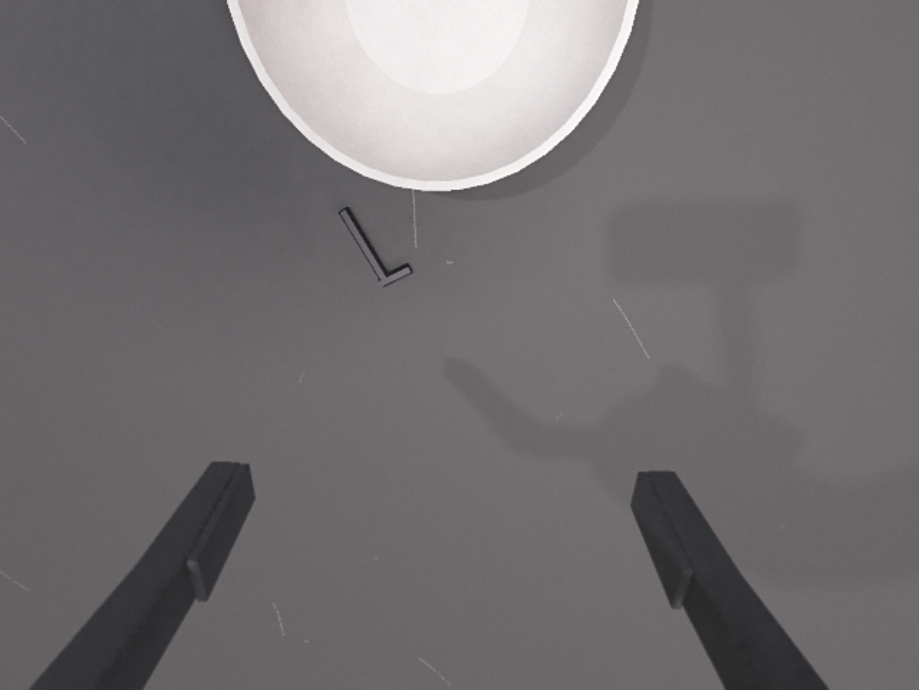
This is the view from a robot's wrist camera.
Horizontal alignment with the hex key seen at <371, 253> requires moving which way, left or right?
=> Left
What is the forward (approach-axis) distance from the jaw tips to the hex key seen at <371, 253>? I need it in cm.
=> Approx. 11.9cm
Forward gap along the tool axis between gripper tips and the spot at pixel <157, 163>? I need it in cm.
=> Approx. 12.5cm
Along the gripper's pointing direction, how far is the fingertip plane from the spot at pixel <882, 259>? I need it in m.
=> Approx. 0.122m
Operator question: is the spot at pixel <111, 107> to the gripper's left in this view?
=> Yes
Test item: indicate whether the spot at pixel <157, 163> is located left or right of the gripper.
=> Left
